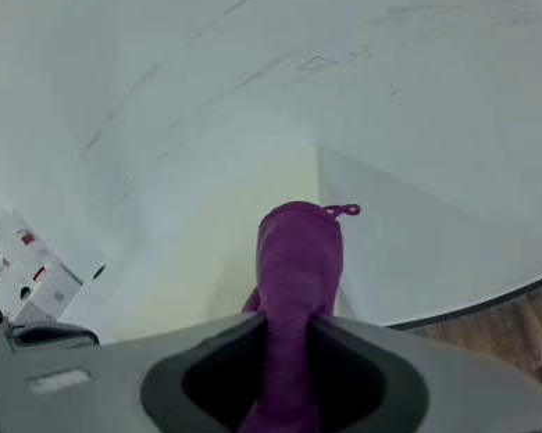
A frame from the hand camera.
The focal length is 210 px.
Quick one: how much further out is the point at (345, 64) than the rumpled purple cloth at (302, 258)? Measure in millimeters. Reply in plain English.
The difference in camera distance, the point at (345, 64) minus the rumpled purple cloth at (302, 258), is 154 mm.
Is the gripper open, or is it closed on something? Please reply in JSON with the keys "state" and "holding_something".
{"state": "closed on an object", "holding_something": true}
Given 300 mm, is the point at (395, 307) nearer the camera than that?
no
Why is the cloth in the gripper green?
It isn't green; it's purple.
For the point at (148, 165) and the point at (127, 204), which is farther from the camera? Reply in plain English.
Checking the point at (148, 165) against the point at (127, 204), the farther from the camera turns out to be the point at (127, 204).
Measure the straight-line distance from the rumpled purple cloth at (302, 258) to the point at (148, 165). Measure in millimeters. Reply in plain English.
The real-world distance between the rumpled purple cloth at (302, 258) and the point at (148, 165) is approximately 478 mm.
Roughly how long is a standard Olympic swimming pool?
50 metres
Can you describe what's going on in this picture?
A gripper with dark, padded fingers is holding up a purple cloth that has a small loop at its top. Behind it is a white surface with grey streaks, with a pale yellow flat shape on it. A bit of brown wood-look flooring shows at the lower right, and a white object with red and black marks is at the left edge.
